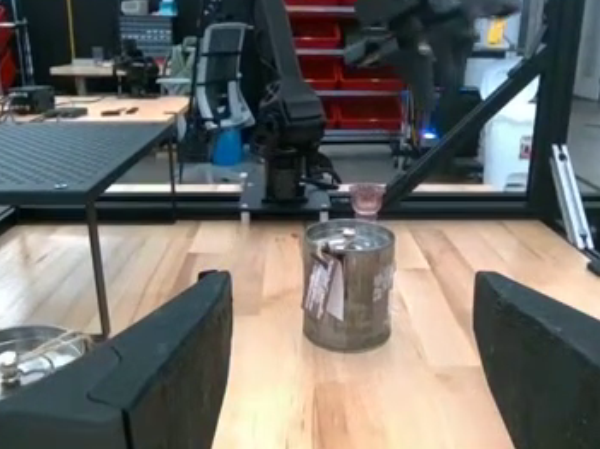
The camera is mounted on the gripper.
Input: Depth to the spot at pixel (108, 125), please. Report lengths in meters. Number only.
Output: 0.686
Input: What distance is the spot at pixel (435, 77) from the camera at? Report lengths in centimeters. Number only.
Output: 54.2
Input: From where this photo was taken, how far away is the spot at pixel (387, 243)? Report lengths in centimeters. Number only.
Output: 45.1
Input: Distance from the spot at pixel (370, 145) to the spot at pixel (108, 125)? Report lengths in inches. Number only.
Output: 173.8
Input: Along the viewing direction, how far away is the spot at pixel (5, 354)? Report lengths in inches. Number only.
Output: 11.5
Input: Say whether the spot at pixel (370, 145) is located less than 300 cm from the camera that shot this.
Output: No.
